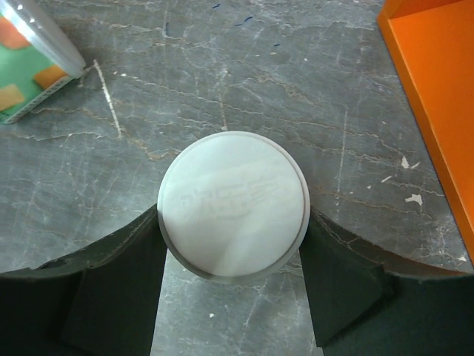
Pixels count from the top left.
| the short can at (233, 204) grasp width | 0.06 m. |
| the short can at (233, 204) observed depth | 0.12 m. |
